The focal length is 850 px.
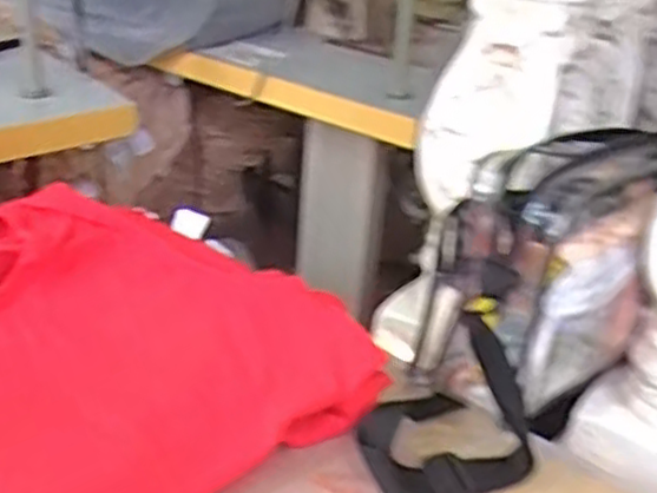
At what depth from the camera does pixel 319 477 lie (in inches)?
23.25

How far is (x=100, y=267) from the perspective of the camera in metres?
0.718

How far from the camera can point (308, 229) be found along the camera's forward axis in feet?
4.174

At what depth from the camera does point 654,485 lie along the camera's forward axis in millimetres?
660

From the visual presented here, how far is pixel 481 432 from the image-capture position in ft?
2.122

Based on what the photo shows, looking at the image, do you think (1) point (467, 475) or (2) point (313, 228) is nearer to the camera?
(1) point (467, 475)

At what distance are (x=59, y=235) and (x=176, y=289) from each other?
0.423 ft

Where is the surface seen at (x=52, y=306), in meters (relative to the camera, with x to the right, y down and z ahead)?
(-0.223, 0.048, 0.679)

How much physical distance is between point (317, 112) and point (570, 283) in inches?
20.26

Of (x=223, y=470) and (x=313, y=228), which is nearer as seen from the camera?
(x=223, y=470)

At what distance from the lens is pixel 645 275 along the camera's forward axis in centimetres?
65.5

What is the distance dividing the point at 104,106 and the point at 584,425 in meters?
0.559

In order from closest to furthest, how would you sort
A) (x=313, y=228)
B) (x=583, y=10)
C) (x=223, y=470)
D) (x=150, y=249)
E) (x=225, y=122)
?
1. (x=223, y=470)
2. (x=583, y=10)
3. (x=150, y=249)
4. (x=313, y=228)
5. (x=225, y=122)

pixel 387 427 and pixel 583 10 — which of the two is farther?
pixel 583 10

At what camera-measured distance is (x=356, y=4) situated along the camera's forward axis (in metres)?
1.230

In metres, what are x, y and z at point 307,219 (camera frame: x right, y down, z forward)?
(-0.031, -0.039, 1.253)

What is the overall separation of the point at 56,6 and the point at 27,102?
0.686ft

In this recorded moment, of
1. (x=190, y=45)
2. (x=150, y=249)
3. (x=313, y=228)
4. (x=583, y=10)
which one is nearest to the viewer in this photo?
(x=583, y=10)

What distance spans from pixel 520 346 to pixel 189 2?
2.307 feet

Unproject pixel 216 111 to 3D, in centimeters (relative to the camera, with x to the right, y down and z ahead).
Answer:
(-18.3, -22.1, 139.0)

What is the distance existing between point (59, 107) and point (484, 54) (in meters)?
0.461

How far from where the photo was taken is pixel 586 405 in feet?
2.367

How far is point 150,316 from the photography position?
660mm
